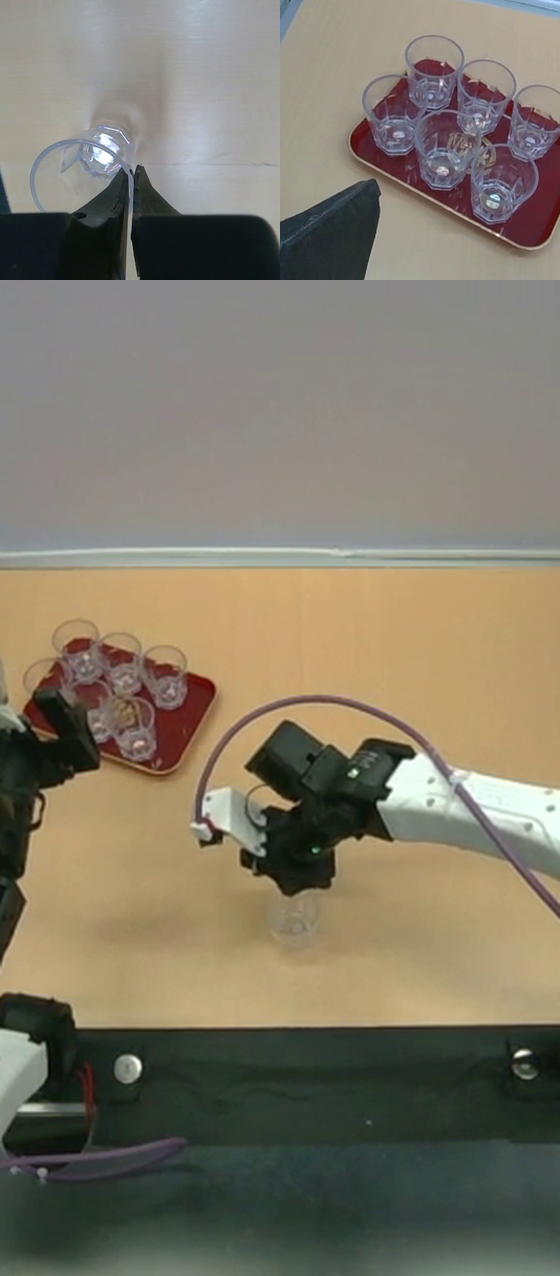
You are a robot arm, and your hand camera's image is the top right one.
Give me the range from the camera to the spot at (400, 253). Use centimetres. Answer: 40.5
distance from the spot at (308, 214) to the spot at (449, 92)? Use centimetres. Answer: 37.7
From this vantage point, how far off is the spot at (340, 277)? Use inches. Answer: 4.8
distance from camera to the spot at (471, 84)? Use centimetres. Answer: 49.1
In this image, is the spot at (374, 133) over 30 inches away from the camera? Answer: no
